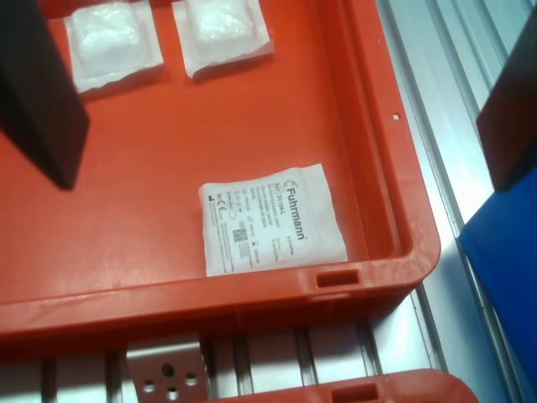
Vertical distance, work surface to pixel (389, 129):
7.8 centimeters
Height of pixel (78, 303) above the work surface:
7.7 centimeters
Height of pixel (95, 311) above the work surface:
7.7 centimeters
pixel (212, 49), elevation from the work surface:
2.1 centimeters
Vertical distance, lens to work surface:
33.2 centimeters
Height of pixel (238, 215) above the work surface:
3.0 centimeters
